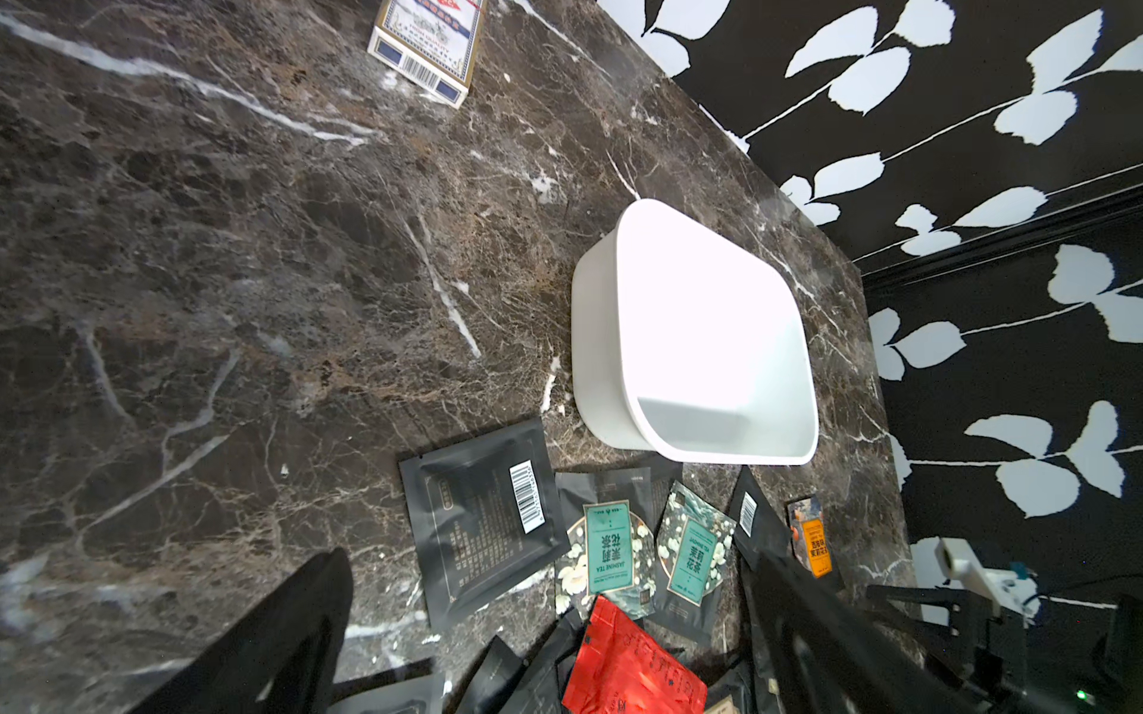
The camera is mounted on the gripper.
If the robot picked up the black barcode tea bag at (x=486, y=516) and carried it over to the red tea bag at (x=628, y=678), would it move up or down in the image? -> down
Is the black barcode tea bag at (x=486, y=516) less than 42 millimetres in width? -> no
